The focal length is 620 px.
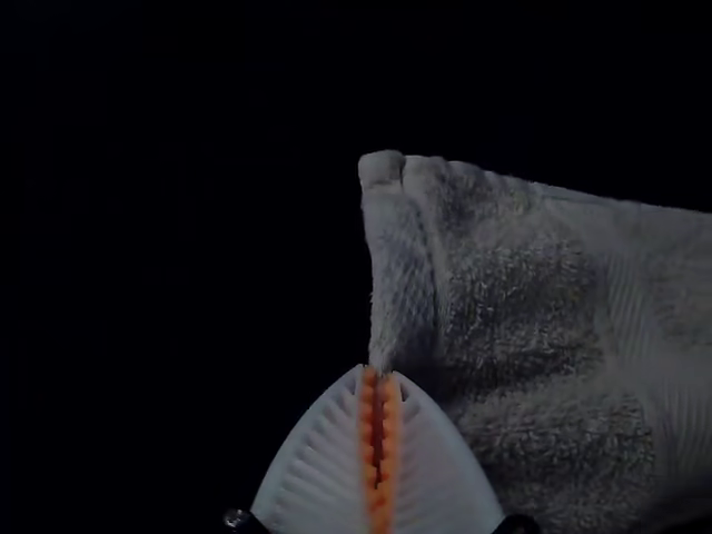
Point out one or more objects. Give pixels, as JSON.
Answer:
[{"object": "towel", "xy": [523, 334]}]

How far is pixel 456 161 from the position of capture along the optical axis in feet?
0.72
